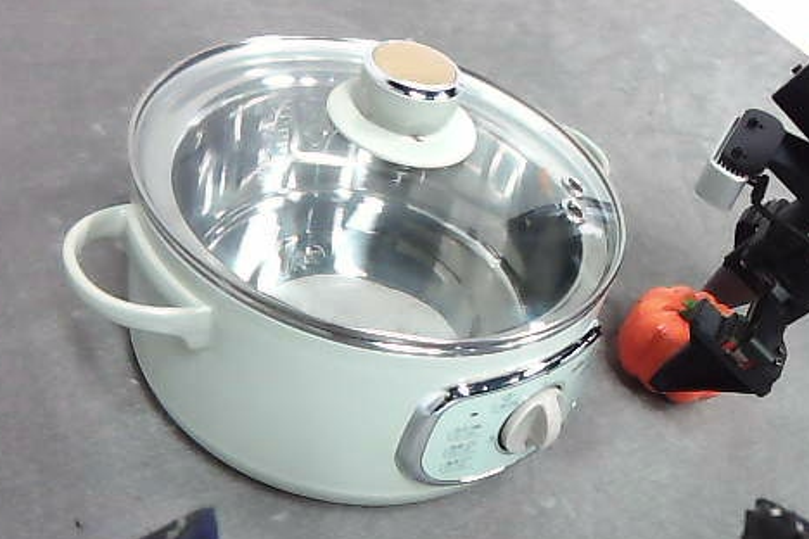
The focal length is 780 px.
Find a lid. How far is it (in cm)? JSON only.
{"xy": [339, 239], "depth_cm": 51.2}
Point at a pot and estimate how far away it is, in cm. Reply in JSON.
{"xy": [374, 247], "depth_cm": 51.9}
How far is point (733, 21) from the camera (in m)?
1.090
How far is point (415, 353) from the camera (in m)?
0.319
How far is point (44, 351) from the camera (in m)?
0.432
